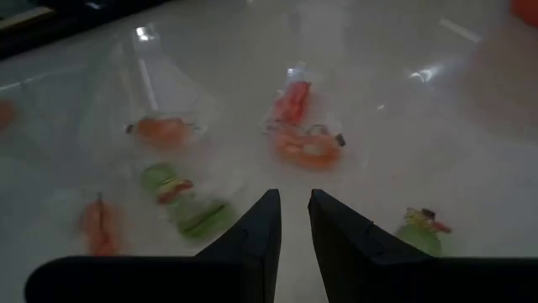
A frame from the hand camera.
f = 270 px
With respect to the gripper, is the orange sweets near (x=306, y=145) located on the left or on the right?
right

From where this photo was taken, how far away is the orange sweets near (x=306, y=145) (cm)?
19.1

